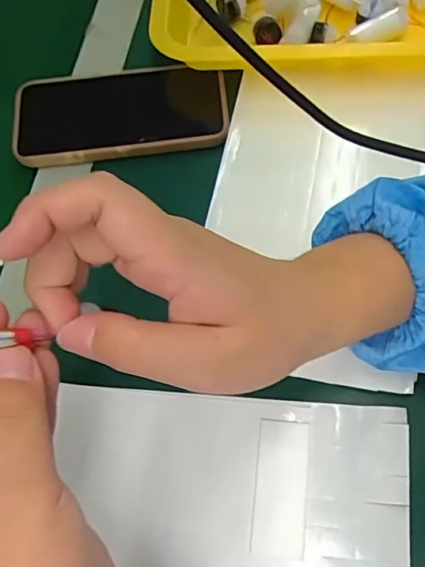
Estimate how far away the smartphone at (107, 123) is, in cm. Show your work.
Opposite edges: (12, 128), (228, 103)
Real size across the line of sight ≈ 16.8 cm
Size in the image = √((228 - 12)² + (128 - 103)²) = 217 px
Focal length ≈ 510 px
Distance from the camera = focal length × real size / size in the image = 510 × 16.8 / 217 = 39.5 cm
